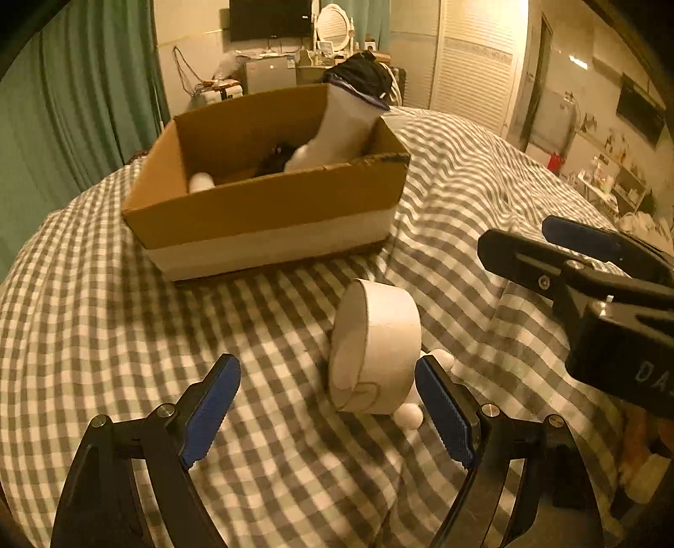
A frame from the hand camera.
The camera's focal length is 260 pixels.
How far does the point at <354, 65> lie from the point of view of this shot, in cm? ~100.4 cm
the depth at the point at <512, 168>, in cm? ~34.6 cm
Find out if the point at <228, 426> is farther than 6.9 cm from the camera yes
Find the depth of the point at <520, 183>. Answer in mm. ~325 mm
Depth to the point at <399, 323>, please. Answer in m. ~0.132 m
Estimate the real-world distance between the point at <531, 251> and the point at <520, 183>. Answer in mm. ~396 mm
